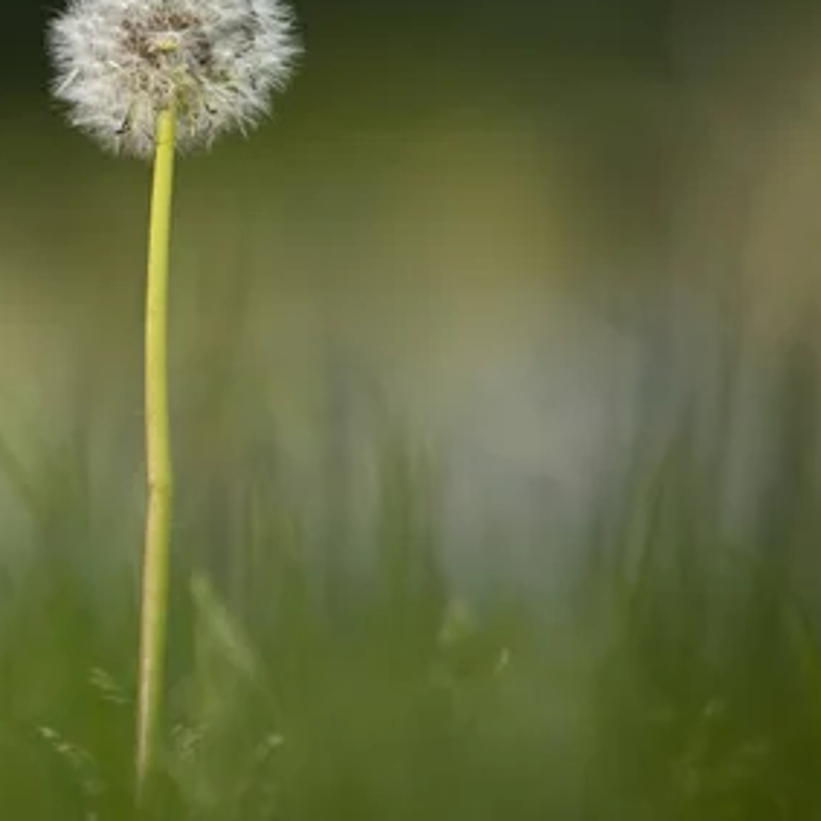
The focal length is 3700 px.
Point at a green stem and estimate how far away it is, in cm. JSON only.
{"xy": [158, 451], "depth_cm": 63.3}
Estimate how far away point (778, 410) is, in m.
0.776
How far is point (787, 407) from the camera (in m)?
0.776
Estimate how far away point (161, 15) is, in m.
0.703
